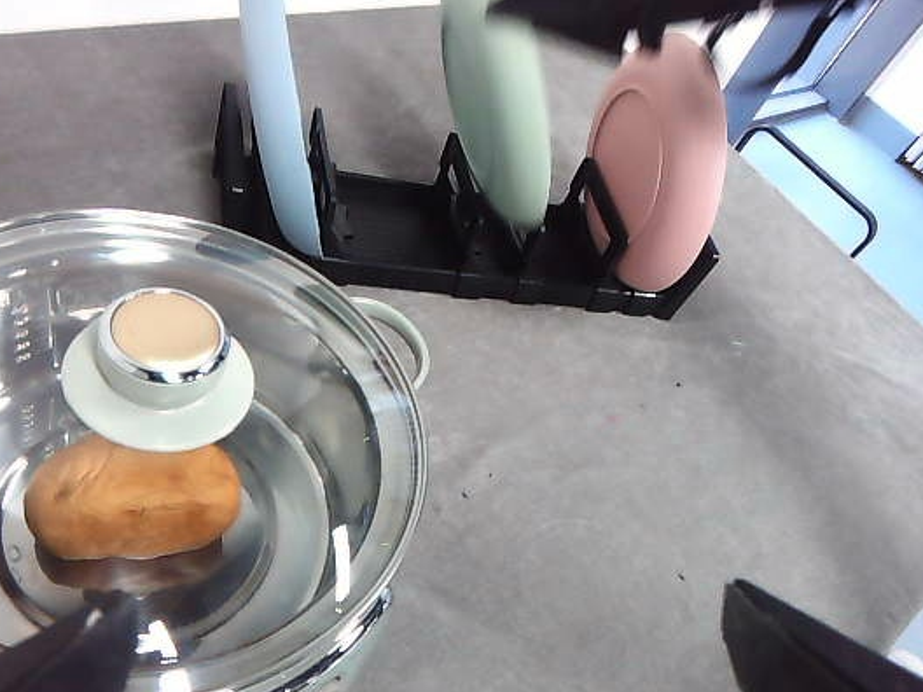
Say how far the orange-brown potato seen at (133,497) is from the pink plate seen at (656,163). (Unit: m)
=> About 0.444 meters, straight-line.
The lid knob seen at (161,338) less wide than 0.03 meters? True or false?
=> false
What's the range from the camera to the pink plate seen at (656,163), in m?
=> Estimated at 0.596 meters.
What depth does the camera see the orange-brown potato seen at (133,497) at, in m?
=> Close to 0.356 meters.
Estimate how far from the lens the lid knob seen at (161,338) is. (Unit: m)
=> Around 0.293 meters.
